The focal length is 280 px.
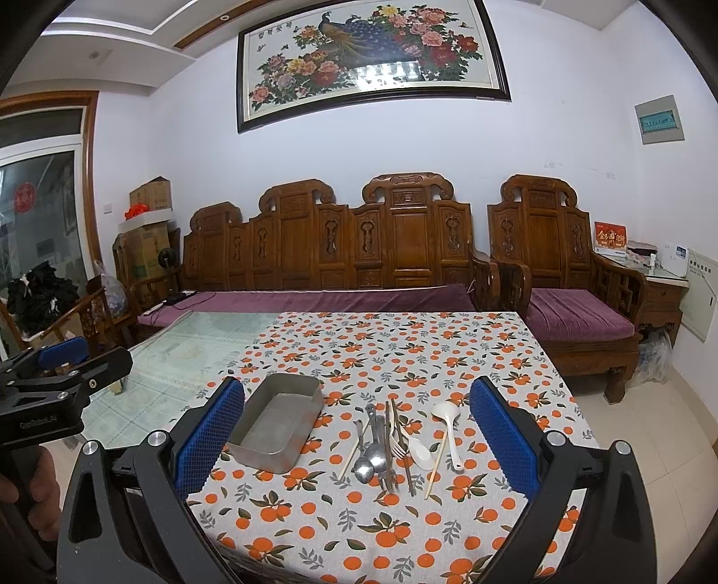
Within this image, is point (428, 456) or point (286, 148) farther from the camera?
point (286, 148)

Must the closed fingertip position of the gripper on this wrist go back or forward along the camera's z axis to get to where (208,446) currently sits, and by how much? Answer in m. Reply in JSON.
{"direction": "back", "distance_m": 0.054}

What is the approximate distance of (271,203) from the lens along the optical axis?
1.684 metres

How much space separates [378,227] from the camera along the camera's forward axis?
1.545 meters

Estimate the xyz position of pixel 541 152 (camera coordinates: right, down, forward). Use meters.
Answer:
(1.097, -0.901, 1.192)

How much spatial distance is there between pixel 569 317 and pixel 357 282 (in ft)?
3.734

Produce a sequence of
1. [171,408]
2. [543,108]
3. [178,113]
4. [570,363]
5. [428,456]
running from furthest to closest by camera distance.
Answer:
[178,113] > [543,108] > [570,363] > [171,408] > [428,456]

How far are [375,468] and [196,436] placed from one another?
379 millimetres

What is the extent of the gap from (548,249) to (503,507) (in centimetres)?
150.0

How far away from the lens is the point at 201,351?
782 mm

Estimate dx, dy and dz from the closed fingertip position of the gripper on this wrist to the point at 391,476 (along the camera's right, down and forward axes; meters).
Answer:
(0.051, 0.224, 0.227)

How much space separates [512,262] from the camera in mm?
995

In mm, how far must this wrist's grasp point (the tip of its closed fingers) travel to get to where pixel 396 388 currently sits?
465

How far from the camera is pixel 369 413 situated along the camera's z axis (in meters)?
0.496

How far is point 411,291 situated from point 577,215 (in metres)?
1.154

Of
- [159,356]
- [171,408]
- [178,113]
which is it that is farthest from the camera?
[178,113]

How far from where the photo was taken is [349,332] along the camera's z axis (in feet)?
2.734

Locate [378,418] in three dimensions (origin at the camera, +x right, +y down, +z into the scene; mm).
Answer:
(40, 214, 481)

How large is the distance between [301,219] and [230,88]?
1.283 meters

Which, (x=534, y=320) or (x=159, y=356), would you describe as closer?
(x=159, y=356)

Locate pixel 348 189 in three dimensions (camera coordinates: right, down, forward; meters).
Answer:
(-0.056, -0.684, 1.571)

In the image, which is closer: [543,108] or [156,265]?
[543,108]

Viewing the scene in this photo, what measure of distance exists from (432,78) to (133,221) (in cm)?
233.6

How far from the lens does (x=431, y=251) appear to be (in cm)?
148.3

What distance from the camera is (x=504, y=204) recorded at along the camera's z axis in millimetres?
1341

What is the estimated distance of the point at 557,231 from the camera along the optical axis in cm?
126.6

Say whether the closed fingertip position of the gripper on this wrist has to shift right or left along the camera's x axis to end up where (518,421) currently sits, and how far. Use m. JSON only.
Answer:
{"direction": "right", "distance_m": 0.054}
